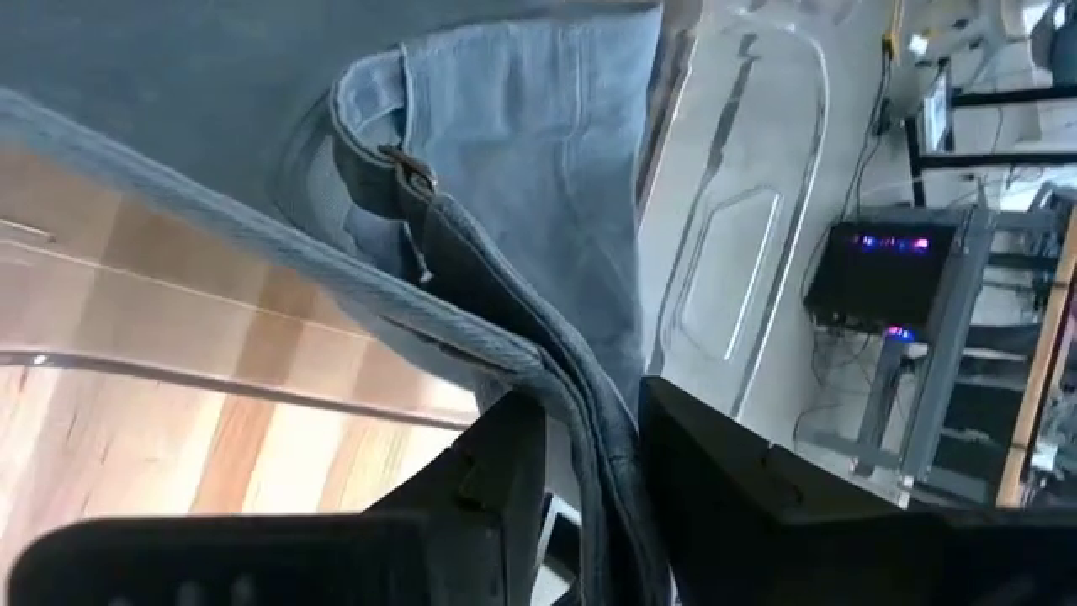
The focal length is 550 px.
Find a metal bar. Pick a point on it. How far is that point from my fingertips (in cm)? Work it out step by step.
Where the fingertips would meet: pixel (602, 397), depth ~ 10.9 cm
Metal bar: pixel (963, 275), depth ~ 224.8 cm
Ahead = object depth - fingertip depth = 224.8 - 10.9 = 213.9 cm
Right of the fingertips ~ 170.5 cm
Down from the fingertips ~ -13.9 cm
Straight-line distance = sqrt(ahead**2 + right**2 + down**2) = sqrt(213.9**2 + 170.5**2 + (-13.9)**2) = 273.9 cm
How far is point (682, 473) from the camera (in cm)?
8.1
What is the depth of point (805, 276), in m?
2.423
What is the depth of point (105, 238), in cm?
15.5
